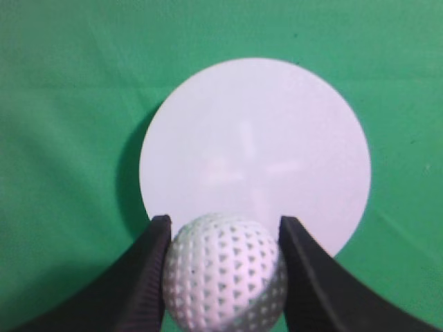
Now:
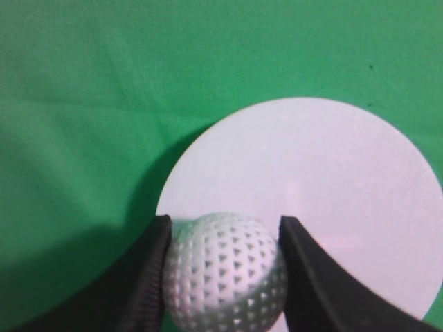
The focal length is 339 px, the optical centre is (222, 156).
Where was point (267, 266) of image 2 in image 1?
moved
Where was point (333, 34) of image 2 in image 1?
[266, 13]
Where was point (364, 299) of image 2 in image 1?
on the gripper
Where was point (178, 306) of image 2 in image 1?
moved
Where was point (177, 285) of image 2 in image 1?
moved
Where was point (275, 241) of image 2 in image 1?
on the gripper
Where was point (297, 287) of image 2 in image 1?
on the gripper
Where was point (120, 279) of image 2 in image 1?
on the gripper
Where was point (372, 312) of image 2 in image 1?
on the gripper
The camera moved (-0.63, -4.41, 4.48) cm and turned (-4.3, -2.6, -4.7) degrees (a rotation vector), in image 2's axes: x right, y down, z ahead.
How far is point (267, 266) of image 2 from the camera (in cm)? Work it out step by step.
Same point in image 1: it moved, so can't triangulate
Depth by eye ≈ 9.2 cm
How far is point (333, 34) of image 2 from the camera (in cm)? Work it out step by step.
Same point in image 1: (266, 13)
Lens distortion: small
Corrected for the turn = (266, 13) rotated by (4.3, 2.6, 4.7) degrees = (297, -14)
Disparity in y = -14 - 34 = -48 px
Pixels from centre = -14 - 156 = -170 px
Depth = (focal length * move down - pixels from centre * move ahead) / disparity = (339 * (-4.41) - (-170) * 4.48) / (-48) = (-1494.99 - (-761.6)) / (-48) = -733.39 / (-48) = 15.3 cm
